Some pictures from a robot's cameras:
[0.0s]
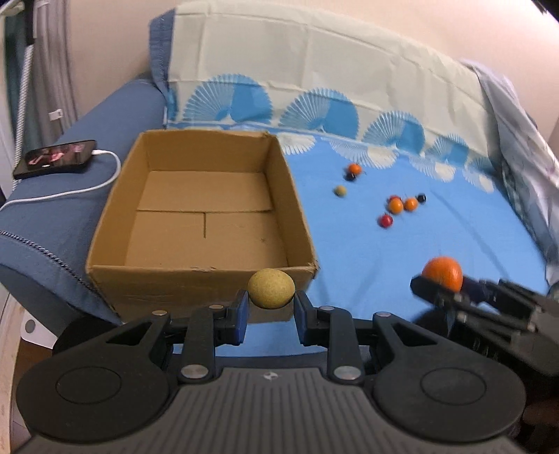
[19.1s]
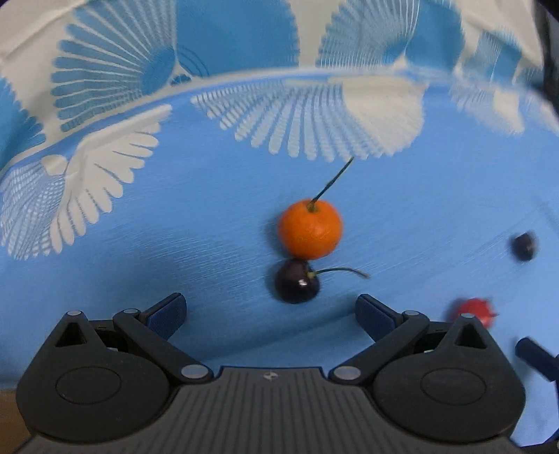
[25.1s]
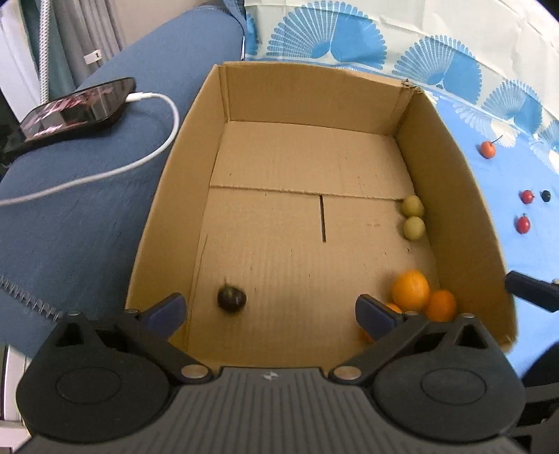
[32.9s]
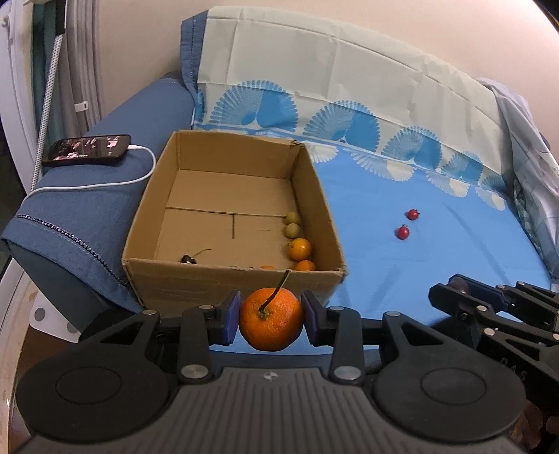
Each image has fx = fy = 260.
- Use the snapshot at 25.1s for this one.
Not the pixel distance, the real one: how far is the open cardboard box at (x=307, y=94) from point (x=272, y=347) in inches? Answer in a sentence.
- The real-world distance between the open cardboard box at (x=307, y=94) and point (x=272, y=347) is approximately 12.5 inches.
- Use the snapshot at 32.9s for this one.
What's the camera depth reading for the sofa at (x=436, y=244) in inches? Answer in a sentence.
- The distance between the lens and the sofa at (x=436, y=244) is 23.2 inches.
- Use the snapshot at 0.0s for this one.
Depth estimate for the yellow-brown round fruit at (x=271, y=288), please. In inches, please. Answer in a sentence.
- The z-distance from the camera to the yellow-brown round fruit at (x=271, y=288) is 5.6 inches.
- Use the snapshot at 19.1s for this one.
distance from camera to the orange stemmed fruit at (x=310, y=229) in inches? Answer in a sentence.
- The distance from the camera to the orange stemmed fruit at (x=310, y=229) is 5.7 inches.
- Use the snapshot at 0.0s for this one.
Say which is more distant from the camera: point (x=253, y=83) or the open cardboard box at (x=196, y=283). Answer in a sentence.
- Between point (x=253, y=83) and the open cardboard box at (x=196, y=283), the greater distance from the camera belongs to point (x=253, y=83).
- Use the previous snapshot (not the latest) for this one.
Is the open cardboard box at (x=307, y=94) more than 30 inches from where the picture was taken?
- No
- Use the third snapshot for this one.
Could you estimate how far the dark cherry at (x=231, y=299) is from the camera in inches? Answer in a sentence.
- Seen from the camera, the dark cherry at (x=231, y=299) lies at a depth of 9.0 inches.
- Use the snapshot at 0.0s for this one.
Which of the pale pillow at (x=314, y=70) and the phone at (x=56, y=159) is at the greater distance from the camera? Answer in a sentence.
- As for the pale pillow at (x=314, y=70) and the phone at (x=56, y=159), the farther away is the pale pillow.
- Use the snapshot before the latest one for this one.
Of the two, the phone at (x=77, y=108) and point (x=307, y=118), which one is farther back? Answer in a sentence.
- When the phone at (x=77, y=108) and point (x=307, y=118) are compared by camera distance, the farther is point (x=307, y=118).
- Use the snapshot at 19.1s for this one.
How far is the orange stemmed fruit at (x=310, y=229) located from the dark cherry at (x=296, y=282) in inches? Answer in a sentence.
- Taking depth into account, the orange stemmed fruit at (x=310, y=229) and the dark cherry at (x=296, y=282) are 1.2 inches apart.
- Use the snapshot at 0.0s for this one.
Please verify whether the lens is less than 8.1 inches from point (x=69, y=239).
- No
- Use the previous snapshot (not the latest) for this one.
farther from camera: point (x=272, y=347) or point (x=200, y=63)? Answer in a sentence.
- Seen from the camera, of point (x=272, y=347) and point (x=200, y=63) the further one is point (x=200, y=63).
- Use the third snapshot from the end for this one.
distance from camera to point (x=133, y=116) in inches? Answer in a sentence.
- Point (x=133, y=116) has a depth from the camera of 8.6 inches.
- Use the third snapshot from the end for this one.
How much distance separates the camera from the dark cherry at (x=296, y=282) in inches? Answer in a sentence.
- The estimated depth of the dark cherry at (x=296, y=282) from the camera is 5.7 inches.
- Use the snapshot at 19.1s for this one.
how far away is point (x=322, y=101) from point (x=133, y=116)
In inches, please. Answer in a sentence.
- Measured point to point, point (x=133, y=116) and point (x=322, y=101) are 7.6 inches apart.
